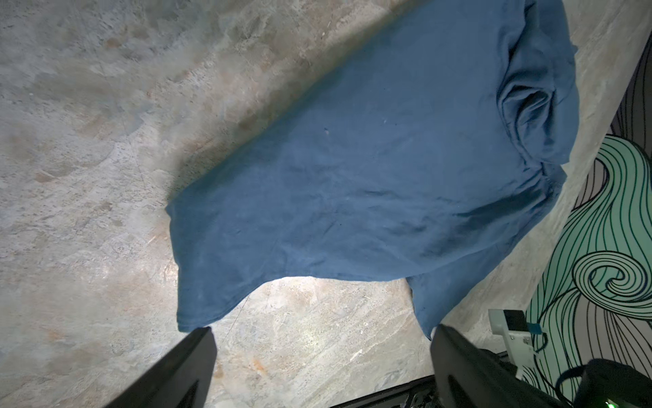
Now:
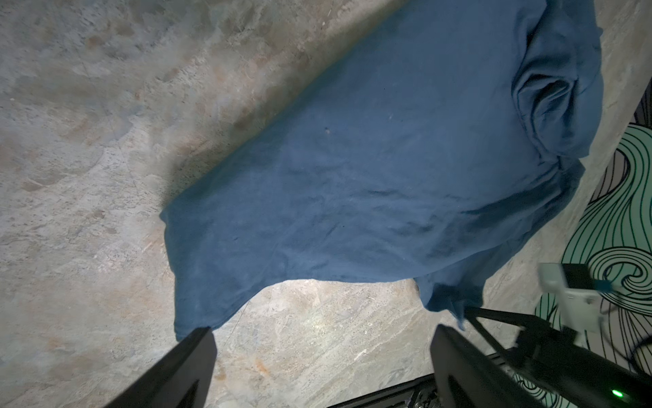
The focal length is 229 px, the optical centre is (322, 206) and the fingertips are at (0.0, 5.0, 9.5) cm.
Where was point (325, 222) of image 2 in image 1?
[323, 220]
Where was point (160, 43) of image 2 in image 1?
[172, 46]
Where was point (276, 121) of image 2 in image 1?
[279, 121]
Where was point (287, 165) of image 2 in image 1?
[288, 162]
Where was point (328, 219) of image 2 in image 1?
[326, 216]
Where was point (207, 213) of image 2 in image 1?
[212, 205]
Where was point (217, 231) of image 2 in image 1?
[222, 223]
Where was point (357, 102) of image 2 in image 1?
[354, 106]
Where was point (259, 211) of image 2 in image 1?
[261, 206]
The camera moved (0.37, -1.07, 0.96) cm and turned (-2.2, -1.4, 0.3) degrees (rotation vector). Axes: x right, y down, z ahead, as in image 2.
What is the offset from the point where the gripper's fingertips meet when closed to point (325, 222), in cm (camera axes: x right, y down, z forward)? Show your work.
Same point in image 1: (323, 220)
Lens distortion: small
Corrected for the turn = (323, 220) rotated by (2.2, 1.4, -0.3) degrees = (329, 211)
Disparity in y = 211 - 222 = -11 px
Pixels from centre = 211 - 206 = 5 px
Depth = (focal length * move down - pixels from centre * move ahead) / disparity = (229 * (-1.07) - 5 * 0.96) / (-11) = (-245.03 - 4.8) / (-11) = -249.83 / (-11) = 22.7 cm
Right of the camera = (x - centre x) * depth / focal length = (325 - 322) * 22.7 / 229 = 0.3 cm
Down from the camera = (y - centre y) * depth / focal length = (222 - 206) * 22.7 / 229 = 1.6 cm
From the fingertips = (right, down, depth) - fingertips = (0.3, 1.6, 22.7) - (0.0, 5.0, 9.5) = (0.3, -3.4, 13.2) cm
Between the fingers? no
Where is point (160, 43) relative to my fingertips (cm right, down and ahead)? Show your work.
Same point in image 1: (172, 46)
Lens distortion: small
Corrected for the turn = (172, 46) rotated by (2.2, 1.4, -0.3) degrees = (175, 36)
Disparity in x = 175 - 160 = 15 px
Pixels from centre = 175 - 322 = -147 px
Depth = (focal length * move right - pixels from centre * move ahead) / disparity = (229 * 0.37 - (-147) * 0.96) / 15 = (84.73 - (-141.12)) / 15 = 225.85 / 15 = 15.1 cm
Right of the camera ≈ -10.7 cm
Down from the camera ≈ -10.2 cm
From the fingertips = (right, down, depth) - fingertips = (-10.7, -10.2, 15.1) - (0.0, 5.0, 9.5) = (-10.7, -15.2, 5.6) cm
Between the fingers? no
